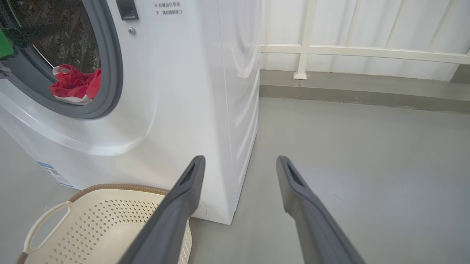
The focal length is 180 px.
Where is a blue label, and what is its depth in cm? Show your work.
Position in the image: (51, 172)
Endpoints: (42, 162), (68, 186)
Apparent span = sqrt((68 - 42)^2 + (186 - 162)^2) = 35 px
True span ≈ 10.0 cm
Depth = focal length * true span / apparent span = 180 * 10.0 / 35 = 51.4 cm
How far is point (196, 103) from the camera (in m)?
0.219
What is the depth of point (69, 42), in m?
0.469
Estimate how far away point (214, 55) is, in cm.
19.9
